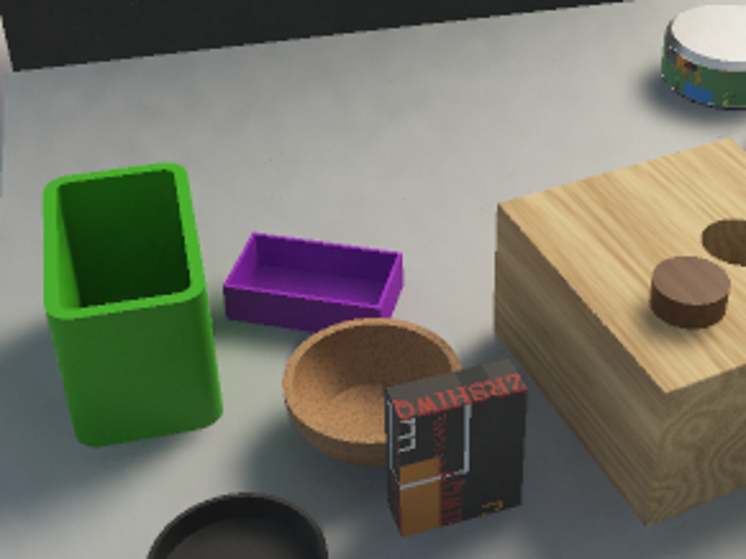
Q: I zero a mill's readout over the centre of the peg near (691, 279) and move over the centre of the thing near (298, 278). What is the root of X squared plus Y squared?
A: about 19.3 centimetres
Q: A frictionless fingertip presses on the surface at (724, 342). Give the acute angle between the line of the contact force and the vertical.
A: about 0°
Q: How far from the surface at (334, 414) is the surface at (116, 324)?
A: about 11.0 centimetres
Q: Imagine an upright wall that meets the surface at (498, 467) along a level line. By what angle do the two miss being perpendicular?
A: about 90°
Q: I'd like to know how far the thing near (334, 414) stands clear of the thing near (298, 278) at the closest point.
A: about 1.9 centimetres
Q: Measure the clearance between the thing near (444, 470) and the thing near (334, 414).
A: about 0.6 centimetres
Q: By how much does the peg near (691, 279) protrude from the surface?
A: about 1.3 centimetres
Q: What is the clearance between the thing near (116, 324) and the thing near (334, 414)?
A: about 3.2 centimetres
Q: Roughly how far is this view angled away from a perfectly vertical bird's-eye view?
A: about 51°
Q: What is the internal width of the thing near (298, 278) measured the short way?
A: about 4.2 centimetres
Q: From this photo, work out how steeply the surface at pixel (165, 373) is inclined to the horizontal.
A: about 90°
